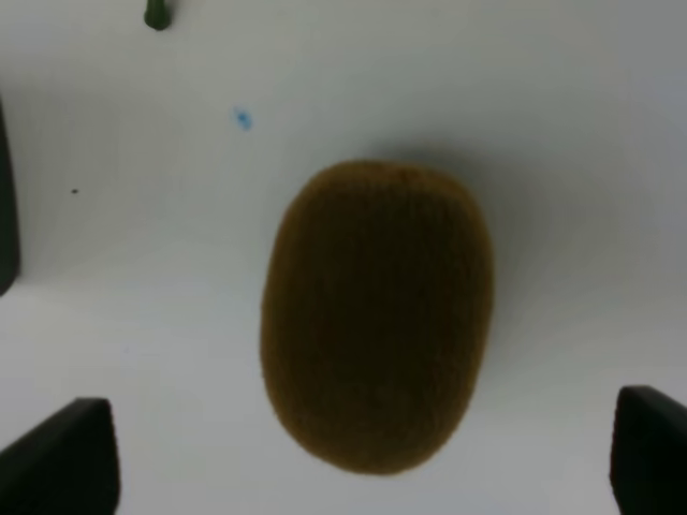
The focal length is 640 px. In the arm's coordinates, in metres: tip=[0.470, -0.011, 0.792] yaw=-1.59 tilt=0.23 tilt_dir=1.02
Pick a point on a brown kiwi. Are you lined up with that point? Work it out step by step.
Brown kiwi: pixel (375, 315)
Where the gripper would land: (385, 375)
Gap right in the picture ≈ -0.002 m
Gap up in the picture ≈ 0.013 m
Picture right, in the arm's axes = (cos(yaw), sin(yaw)) = (cos(-1.59), sin(-1.59)) = (-0.019, -1.000)
Picture up, in the arm's axes = (-sin(yaw), cos(yaw)) = (1.000, -0.019)
Move = gap right × picture right + gap up × picture up = -0.002 × (-0.019, -1.000) + 0.013 × (1.000, -0.019) = (0.013, 0.002) m
Goal = tip + move = (0.470, -0.011) + (0.013, 0.002) = (0.483, -0.009) m
Distance to move = √(0.013² + 0.002²) = 0.013 m
Lined up (within 0.02 m)? 0.013 < 0.02, so yes
